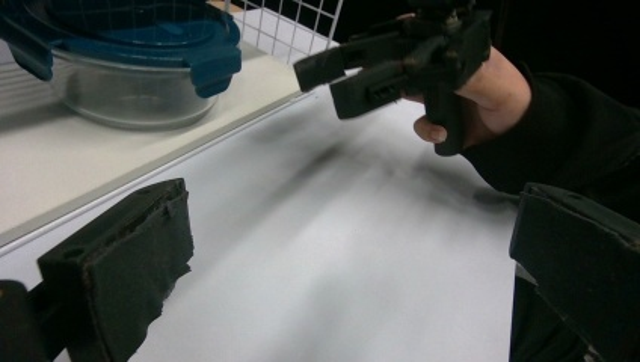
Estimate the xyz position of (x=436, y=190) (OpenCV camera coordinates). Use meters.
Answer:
(0.117, 0.010, 0.328)

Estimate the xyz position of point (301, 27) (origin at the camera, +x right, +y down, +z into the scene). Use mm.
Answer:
(-33, -268, 571)

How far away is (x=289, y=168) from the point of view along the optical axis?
0.952 feet

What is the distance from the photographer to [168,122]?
253 millimetres

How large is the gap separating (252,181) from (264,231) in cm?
5.1

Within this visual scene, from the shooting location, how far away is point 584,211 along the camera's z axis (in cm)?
7.1

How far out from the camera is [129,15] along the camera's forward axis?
0.747ft

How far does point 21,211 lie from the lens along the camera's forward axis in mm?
178

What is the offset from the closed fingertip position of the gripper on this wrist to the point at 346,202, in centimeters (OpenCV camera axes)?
(1.3, 1.1, 16.4)

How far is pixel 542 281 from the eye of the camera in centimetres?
8.1

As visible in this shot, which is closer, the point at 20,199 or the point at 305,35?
the point at 20,199

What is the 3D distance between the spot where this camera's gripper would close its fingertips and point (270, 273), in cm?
11.5

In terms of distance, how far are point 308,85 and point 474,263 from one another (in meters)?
0.197

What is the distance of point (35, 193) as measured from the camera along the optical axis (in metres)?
0.187

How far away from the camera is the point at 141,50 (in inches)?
8.10

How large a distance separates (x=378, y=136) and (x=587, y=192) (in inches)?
7.93

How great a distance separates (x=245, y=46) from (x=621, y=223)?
1.411 ft

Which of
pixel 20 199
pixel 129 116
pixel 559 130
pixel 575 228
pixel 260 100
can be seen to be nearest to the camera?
pixel 575 228

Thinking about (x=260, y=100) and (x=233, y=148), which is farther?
(x=260, y=100)

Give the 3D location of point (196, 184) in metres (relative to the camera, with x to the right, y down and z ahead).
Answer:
(-0.092, 0.003, 0.245)

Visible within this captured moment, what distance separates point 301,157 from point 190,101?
10.6 centimetres

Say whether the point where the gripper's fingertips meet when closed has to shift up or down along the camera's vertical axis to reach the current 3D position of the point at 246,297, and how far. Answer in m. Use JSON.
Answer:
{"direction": "down", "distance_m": 0.061}

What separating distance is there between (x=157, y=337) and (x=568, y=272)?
0.573ft

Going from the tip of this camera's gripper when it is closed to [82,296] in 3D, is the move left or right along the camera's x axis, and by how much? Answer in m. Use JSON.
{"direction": "left", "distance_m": 0.049}

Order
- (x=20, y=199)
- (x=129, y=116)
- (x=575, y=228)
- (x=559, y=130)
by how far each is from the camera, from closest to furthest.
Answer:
(x=575, y=228)
(x=20, y=199)
(x=129, y=116)
(x=559, y=130)

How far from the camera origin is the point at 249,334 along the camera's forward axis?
0.177 meters
